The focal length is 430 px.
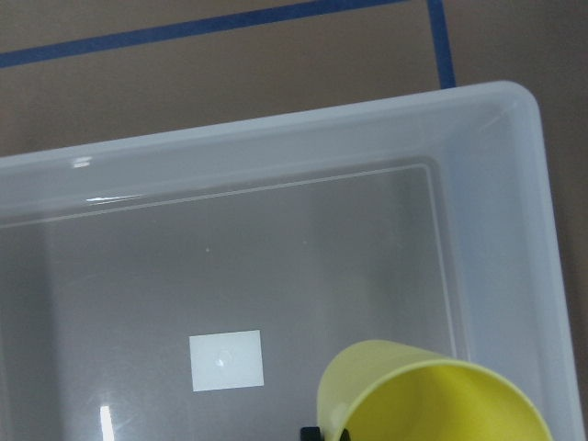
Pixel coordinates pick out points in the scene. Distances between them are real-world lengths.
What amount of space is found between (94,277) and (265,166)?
128 millimetres

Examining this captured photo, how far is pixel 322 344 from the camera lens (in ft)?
0.873

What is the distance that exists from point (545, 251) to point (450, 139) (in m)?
0.082

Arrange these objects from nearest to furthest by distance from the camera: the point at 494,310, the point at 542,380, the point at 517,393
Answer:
the point at 517,393 → the point at 542,380 → the point at 494,310

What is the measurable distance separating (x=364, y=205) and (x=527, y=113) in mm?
114

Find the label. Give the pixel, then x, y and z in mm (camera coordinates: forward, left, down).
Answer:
[226,361], at (266, 42, 86)

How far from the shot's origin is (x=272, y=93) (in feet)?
0.886

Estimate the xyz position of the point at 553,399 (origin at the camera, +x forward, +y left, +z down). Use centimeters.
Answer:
(19.1, -11.6, 7.9)

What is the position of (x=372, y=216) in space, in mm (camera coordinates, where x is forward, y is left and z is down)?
(268, -49, -4)

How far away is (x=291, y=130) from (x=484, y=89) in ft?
0.263

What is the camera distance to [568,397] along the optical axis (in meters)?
0.182

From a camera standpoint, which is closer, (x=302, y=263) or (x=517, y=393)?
(x=517, y=393)

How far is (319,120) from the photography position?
0.583 feet

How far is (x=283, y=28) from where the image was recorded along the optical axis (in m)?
0.271

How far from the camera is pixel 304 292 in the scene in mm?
267

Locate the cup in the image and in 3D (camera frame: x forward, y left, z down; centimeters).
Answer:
(433,401), at (21.1, -6.9, 8.8)

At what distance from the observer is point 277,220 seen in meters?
0.268

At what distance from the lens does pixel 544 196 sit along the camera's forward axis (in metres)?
0.177

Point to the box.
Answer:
(496, 230)

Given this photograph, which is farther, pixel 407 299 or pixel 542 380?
pixel 407 299
